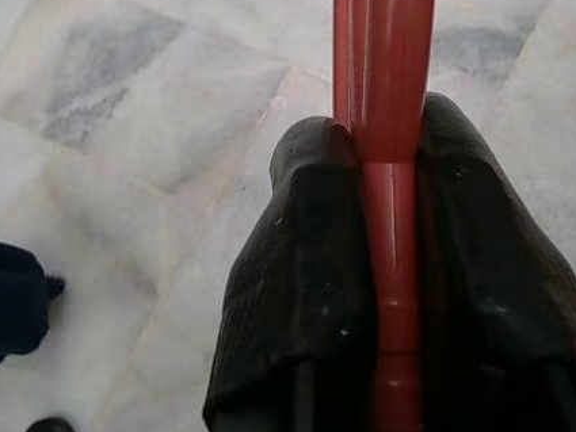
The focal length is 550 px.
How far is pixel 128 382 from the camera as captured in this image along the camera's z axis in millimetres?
681

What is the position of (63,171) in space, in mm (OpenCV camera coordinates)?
(-314, -63, 765)

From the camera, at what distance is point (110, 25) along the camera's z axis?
814 millimetres

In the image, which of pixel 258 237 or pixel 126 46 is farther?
pixel 126 46

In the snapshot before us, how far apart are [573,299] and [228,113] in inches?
28.36

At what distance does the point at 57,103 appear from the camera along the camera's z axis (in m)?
0.79

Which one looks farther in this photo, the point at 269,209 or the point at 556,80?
the point at 556,80

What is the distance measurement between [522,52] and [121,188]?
58.2cm

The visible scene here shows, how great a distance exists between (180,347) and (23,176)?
33.5cm

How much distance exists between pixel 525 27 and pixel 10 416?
2.766 ft

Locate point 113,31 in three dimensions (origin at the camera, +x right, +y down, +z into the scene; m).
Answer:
(-0.265, -0.279, 0.810)

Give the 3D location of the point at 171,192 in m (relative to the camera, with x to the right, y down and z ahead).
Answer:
(-0.156, -0.032, 0.736)

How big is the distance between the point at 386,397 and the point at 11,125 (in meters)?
0.85

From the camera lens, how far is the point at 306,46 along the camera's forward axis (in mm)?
766

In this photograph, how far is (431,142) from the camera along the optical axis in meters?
0.07

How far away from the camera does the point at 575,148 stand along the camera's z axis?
69.3 centimetres

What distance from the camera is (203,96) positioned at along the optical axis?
76.6 centimetres

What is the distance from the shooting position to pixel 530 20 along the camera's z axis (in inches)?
29.17

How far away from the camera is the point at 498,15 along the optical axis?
74.8 cm

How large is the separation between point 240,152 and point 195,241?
0.13m

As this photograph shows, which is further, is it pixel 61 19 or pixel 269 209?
pixel 61 19
